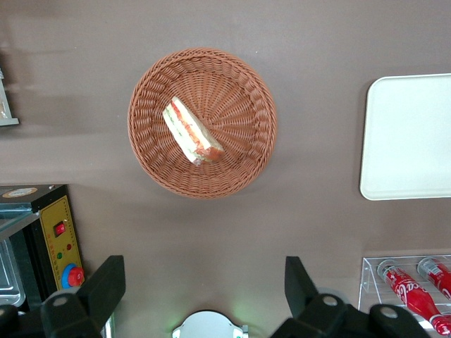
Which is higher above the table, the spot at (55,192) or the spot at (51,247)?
the spot at (51,247)
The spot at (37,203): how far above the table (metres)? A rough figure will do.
about 0.10 m
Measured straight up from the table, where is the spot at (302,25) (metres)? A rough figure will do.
about 0.00 m
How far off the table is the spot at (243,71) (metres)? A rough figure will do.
about 0.06 m
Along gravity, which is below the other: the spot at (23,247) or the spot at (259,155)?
the spot at (259,155)
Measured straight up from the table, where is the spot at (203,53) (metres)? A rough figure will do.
about 0.06 m
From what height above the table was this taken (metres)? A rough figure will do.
about 0.59 m
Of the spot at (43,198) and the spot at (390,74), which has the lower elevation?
the spot at (390,74)
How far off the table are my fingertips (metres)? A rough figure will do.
about 0.45 m
